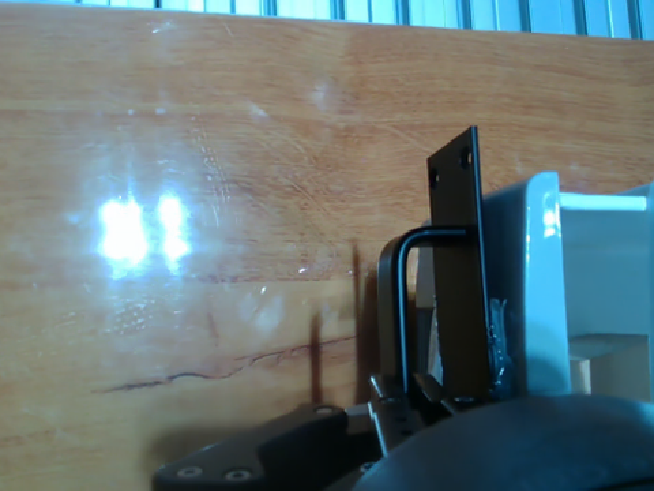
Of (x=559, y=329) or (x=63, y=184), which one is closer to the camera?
(x=559, y=329)

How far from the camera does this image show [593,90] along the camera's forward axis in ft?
1.444

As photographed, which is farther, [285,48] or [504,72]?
[504,72]

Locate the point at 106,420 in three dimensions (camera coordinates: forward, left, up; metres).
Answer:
(0.337, 0.122, -0.097)

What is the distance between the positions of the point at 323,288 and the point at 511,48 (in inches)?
8.31

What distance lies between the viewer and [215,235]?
36.4 centimetres

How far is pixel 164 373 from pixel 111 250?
76 mm

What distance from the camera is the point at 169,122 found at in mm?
365

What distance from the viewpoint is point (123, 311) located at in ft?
1.134

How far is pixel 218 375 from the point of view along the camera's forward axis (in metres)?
0.355

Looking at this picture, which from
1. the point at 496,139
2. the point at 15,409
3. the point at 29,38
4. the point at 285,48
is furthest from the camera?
the point at 496,139

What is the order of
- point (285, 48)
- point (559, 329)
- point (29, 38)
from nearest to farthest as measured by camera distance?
point (559, 329), point (29, 38), point (285, 48)

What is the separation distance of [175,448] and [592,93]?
36.1 centimetres

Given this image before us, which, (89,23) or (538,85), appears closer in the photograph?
(89,23)

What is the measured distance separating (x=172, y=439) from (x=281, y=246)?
0.418ft

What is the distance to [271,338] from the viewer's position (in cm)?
36.5

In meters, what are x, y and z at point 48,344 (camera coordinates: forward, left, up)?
(0.334, 0.153, -0.054)

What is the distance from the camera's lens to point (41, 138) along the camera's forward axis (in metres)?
0.345

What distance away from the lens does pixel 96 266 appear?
1.131ft

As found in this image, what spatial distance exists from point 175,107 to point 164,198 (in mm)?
56

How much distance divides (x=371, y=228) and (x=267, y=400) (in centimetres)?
12.3

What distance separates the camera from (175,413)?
1.136ft

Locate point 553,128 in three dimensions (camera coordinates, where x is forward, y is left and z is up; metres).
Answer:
(0.429, -0.154, 0.079)
